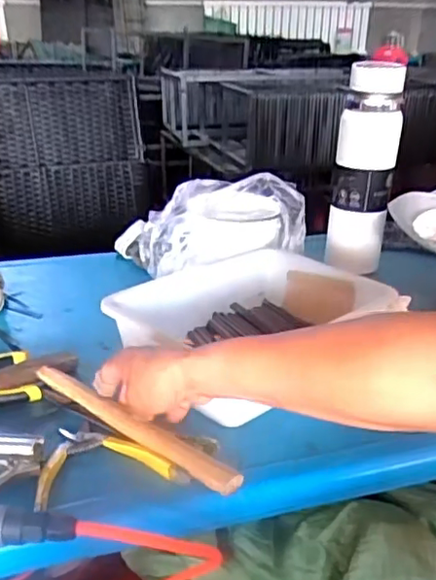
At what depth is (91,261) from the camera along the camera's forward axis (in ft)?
3.109

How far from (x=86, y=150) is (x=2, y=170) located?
270mm

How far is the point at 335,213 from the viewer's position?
923mm

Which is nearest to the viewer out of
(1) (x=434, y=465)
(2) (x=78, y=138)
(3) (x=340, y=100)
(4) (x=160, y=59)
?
(1) (x=434, y=465)

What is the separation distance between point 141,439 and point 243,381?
12.9 cm

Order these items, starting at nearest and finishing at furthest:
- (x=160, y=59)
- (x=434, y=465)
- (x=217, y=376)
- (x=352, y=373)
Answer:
(x=352, y=373), (x=217, y=376), (x=434, y=465), (x=160, y=59)

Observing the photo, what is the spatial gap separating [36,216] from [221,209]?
1326 millimetres

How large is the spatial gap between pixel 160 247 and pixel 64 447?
1.276 feet

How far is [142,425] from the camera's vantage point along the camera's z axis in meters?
0.515

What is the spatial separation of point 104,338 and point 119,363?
0.680 feet

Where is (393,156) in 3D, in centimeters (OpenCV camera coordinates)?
(24.3, -18.0, 86.9)

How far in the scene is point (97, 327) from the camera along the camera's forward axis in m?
0.729

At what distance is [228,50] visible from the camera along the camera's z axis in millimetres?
2777

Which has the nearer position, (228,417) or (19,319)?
(228,417)

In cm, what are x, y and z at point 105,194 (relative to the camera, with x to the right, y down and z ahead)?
(-38.6, -31.8, 213.8)

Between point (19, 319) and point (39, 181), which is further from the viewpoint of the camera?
point (39, 181)

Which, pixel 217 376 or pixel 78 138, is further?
pixel 78 138

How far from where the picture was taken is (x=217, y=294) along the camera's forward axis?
29.21 inches

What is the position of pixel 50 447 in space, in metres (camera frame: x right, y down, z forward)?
(-0.146, 0.137, 0.511)

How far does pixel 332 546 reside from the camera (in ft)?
2.928

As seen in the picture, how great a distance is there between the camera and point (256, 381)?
43.0 centimetres

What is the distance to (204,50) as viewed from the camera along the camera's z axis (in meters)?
2.605

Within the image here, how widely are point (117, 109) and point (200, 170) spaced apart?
0.430 m
